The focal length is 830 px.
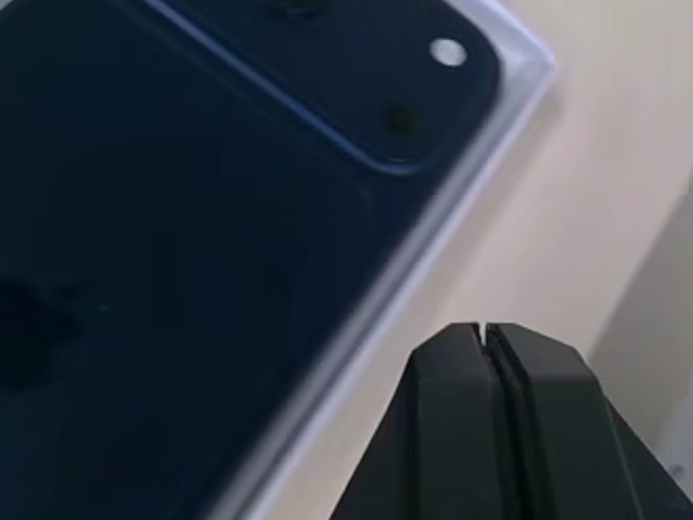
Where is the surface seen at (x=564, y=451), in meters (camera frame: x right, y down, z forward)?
(0.018, 0.016, 0.065)

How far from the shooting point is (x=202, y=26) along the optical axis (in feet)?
0.58

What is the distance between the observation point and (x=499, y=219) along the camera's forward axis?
0.19m

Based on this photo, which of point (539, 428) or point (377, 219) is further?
point (377, 219)

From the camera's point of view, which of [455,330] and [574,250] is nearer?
[455,330]

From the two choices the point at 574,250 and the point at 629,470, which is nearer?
the point at 629,470

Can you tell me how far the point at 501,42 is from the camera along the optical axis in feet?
0.67

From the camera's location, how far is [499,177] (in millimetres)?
190

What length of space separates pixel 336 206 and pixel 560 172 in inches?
2.30

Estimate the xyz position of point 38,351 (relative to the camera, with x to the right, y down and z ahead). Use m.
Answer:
(-0.053, 0.016, 0.146)

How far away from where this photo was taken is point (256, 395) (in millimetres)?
155

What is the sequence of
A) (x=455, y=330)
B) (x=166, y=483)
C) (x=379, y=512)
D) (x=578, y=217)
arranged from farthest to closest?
(x=578, y=217) → (x=166, y=483) → (x=455, y=330) → (x=379, y=512)

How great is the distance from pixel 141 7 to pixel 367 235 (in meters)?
0.07

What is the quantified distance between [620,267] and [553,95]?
1.80 inches

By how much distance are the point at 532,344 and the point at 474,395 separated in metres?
0.01

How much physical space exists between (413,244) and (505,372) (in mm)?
101

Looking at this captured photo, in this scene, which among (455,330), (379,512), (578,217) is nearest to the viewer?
(379,512)

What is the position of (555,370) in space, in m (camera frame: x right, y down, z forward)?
(0.020, 0.010, 0.075)

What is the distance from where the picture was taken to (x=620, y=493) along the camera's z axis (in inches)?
2.44

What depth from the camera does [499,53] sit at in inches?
7.73

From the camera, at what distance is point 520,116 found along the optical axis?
0.646ft

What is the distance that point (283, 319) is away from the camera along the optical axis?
0.16 meters

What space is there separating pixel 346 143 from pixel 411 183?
0.64 inches
